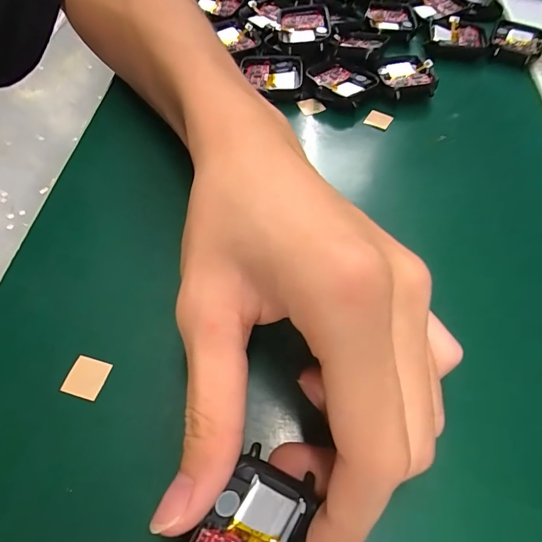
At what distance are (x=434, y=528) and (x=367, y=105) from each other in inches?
15.08

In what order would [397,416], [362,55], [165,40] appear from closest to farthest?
[397,416] → [165,40] → [362,55]

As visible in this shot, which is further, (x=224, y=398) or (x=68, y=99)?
(x=68, y=99)

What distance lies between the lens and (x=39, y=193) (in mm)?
1176

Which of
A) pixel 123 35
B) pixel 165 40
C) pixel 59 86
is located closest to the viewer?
pixel 165 40

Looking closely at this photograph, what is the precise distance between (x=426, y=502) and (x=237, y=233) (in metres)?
0.382

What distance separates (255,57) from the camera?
9.98 inches

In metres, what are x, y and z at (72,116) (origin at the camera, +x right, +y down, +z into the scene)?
(-0.734, -0.571, 1.358)

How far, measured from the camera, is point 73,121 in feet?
4.441

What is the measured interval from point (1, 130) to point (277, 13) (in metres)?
1.439

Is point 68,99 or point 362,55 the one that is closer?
point 362,55

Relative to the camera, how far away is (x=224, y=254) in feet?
0.392

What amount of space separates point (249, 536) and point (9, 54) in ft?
0.958

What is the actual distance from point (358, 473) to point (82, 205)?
0.605ft

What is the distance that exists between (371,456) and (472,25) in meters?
0.331

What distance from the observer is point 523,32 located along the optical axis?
0.281m

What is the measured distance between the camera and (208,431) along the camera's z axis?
0.108 m

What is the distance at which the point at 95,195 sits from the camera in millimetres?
202

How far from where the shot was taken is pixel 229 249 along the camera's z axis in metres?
0.118

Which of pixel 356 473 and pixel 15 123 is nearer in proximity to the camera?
pixel 356 473

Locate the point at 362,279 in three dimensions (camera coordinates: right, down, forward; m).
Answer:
(0.022, 0.002, 0.091)

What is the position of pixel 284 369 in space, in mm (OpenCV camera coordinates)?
(5, 39, 148)

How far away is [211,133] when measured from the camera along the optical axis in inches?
5.66
